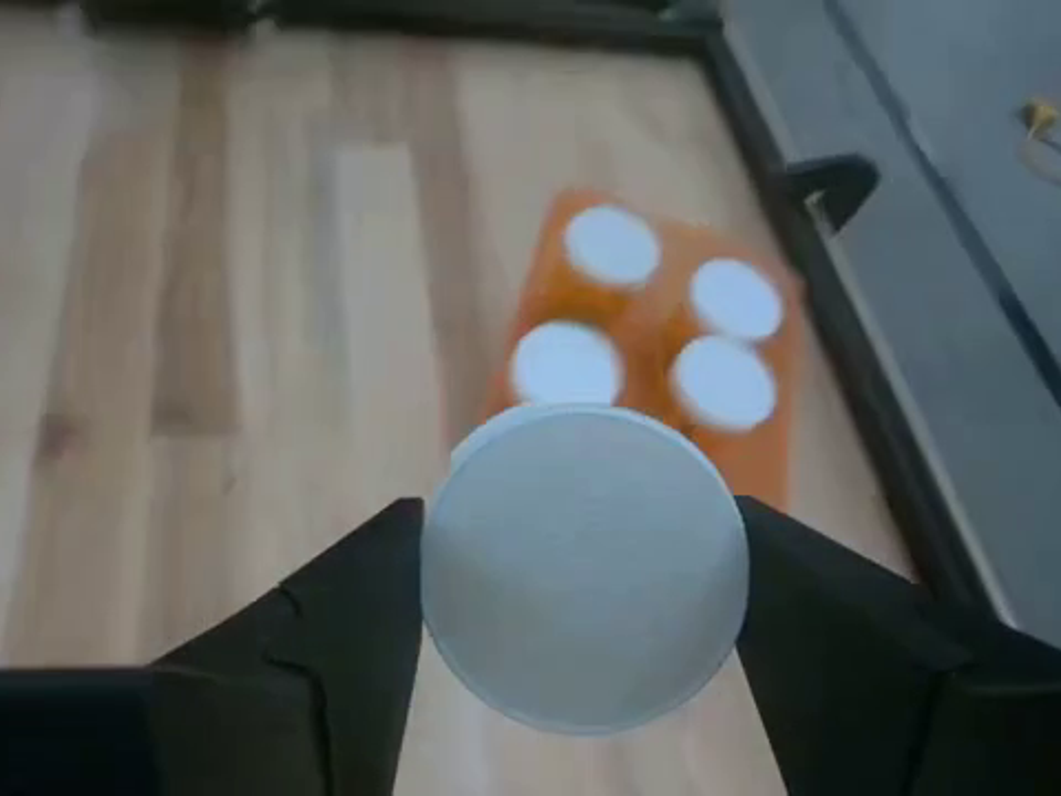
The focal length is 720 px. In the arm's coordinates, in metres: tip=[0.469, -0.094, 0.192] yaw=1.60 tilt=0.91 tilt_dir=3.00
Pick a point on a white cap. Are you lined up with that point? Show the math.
White cap: at (463, 580)
Going straight down, the gripper lands at: (573, 522)
Error right in the picture ~ -0.017 m
Error up in the picture ~ -0.011 m
Picture right, in the arm's axes = (cos(yaw), sin(yaw)) = (cos(1.60), sin(1.60)) = (-0.029, 1.000)
Picture up, in the arm's axes = (-sin(yaw), cos(yaw)) = (-1.000, -0.029)
Move = error right * picture right + error up * picture up = -0.017 * (-0.029, 1.000) + (-0.011) * (-1.000, -0.029) = (0.011, -0.017) m
Goal = tip + move = (0.469, -0.094) + (0.011, -0.017) = (0.480, -0.111) m
Distance to move = sqrt(0.011**2 + (-0.017)**2) = 0.02025 m
Lined up (within 0.02 m)? 0.02025 >= 0.02, so no
